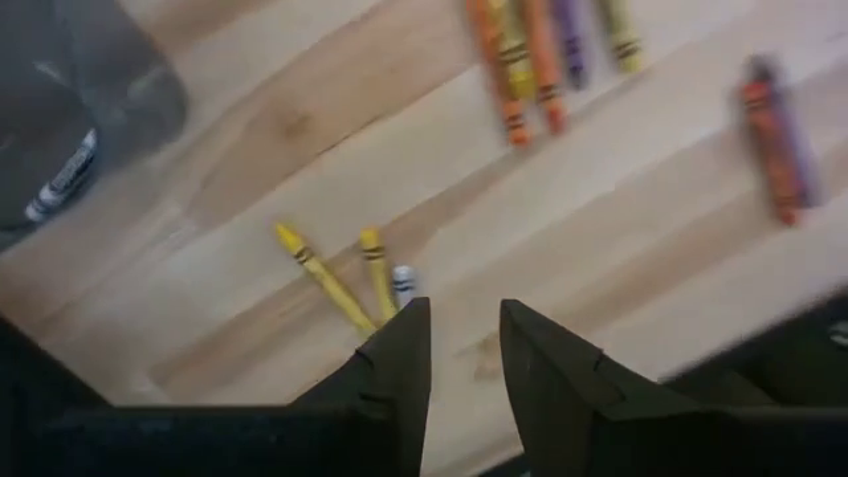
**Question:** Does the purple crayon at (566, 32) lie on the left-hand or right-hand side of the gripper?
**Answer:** right

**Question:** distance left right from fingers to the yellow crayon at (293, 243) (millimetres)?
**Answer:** 77 millimetres to the left

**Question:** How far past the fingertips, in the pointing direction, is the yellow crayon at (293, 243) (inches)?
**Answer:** roughly 4.1 inches

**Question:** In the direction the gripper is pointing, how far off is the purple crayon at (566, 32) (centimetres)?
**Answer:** roughly 11.1 centimetres

